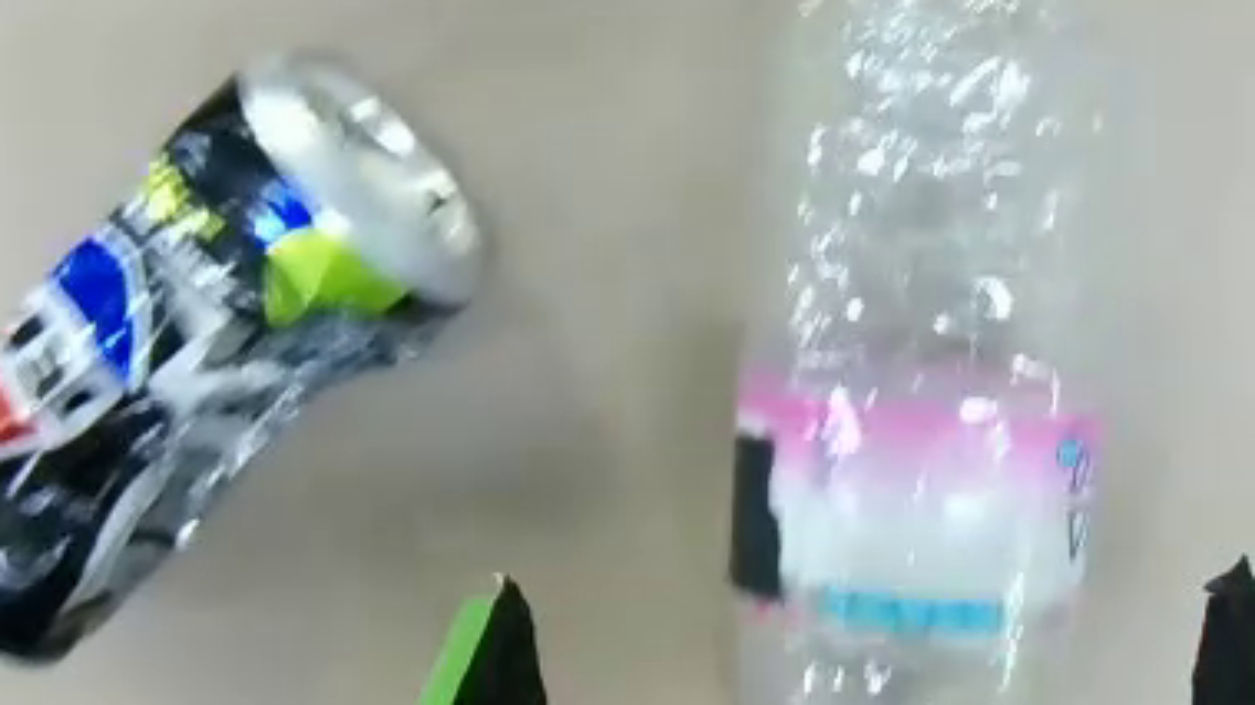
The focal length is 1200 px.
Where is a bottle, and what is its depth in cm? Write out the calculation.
Pixel: (912, 448)
Endpoints: (741, 418), (1095, 438)
Span in the image = √((1095 − 741)² + (438 − 418)²) = 355 px
True span ≈ 5.3 cm
Depth = focal length × true span / span in the image = 1200 × 5.3 / 355 = 17.9 cm
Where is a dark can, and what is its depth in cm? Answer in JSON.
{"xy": [296, 246], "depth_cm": 16.0}
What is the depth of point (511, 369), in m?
0.212
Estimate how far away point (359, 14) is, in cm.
20.5
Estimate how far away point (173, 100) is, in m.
0.204
